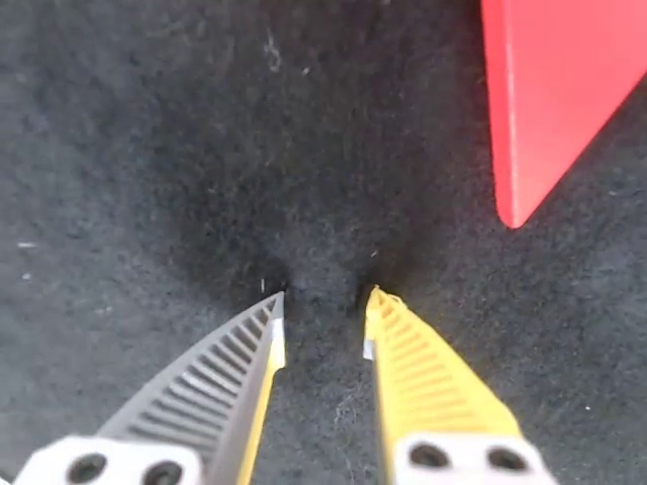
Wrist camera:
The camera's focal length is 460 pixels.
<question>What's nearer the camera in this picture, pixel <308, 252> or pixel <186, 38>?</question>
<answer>pixel <186, 38></answer>
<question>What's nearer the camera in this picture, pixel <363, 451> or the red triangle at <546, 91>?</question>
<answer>the red triangle at <546, 91></answer>
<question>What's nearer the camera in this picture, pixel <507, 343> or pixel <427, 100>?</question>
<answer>pixel <427, 100></answer>
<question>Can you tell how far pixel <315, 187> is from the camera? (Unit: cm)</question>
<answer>10.5 centimeters</answer>
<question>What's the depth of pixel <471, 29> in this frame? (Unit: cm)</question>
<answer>9.5 centimeters</answer>
